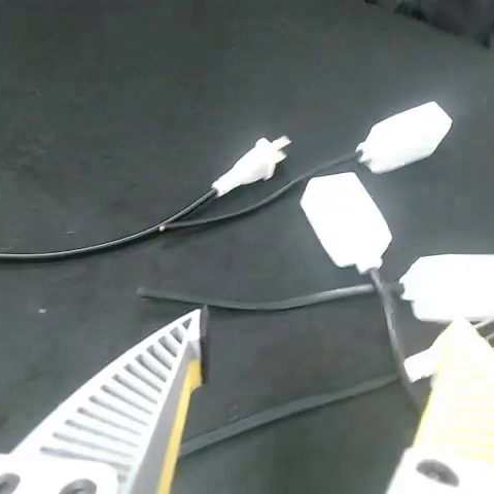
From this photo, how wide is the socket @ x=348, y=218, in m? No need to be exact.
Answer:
0.03 m
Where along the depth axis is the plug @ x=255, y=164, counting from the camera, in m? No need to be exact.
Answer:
0.24 m
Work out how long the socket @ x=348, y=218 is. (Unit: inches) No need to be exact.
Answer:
2 in
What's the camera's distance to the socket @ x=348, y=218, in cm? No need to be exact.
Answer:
23 cm
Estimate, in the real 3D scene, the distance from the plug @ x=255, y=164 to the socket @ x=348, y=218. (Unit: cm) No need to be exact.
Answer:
6 cm
